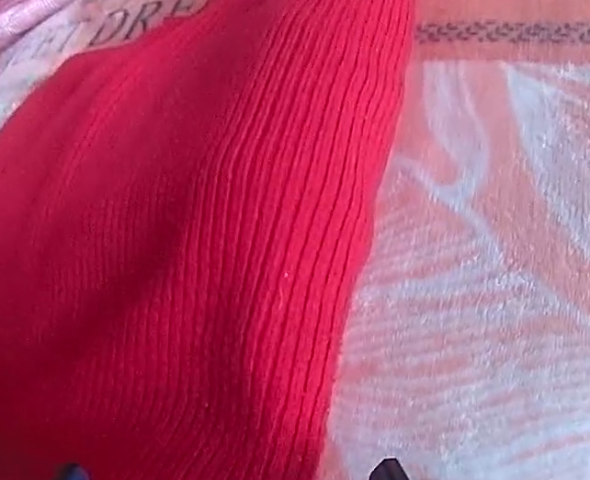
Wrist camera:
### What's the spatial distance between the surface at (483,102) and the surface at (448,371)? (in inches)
roughly 4 inches

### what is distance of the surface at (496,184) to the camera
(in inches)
7 inches.

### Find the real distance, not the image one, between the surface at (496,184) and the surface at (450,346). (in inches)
Approximately 2 inches.

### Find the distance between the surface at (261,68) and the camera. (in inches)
About 7 inches from the camera.

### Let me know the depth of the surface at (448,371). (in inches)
6 inches or so.

